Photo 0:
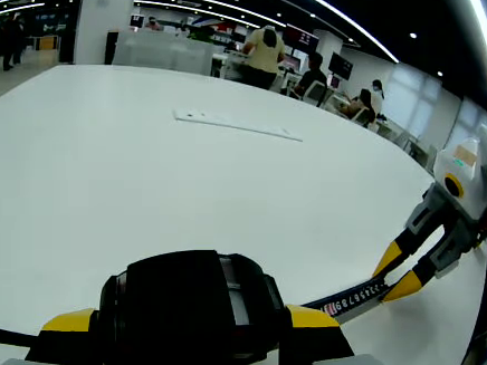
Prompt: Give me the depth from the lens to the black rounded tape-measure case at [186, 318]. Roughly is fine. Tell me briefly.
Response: 7 cm or so.

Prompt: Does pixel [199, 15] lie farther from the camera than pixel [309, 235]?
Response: Yes.

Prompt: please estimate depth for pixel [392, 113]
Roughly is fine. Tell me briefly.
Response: Approximately 507 cm.

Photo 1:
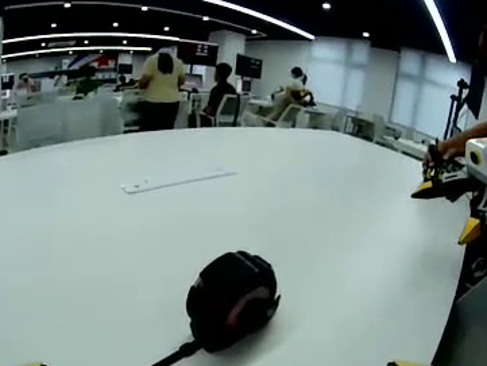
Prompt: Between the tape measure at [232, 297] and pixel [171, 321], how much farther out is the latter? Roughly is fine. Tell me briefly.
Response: My estimate is 4 cm.

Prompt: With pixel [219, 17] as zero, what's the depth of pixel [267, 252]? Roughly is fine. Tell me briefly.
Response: Just about -553 cm.

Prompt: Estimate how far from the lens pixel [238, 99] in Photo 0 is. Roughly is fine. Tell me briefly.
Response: It's about 69 cm away.

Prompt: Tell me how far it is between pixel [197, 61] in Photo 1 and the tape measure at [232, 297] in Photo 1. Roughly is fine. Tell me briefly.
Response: About 423 cm apart.

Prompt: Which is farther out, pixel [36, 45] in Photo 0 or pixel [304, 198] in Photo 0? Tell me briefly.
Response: Pixel [36, 45] in Photo 0 is farther.

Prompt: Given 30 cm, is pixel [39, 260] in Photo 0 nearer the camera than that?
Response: Yes.

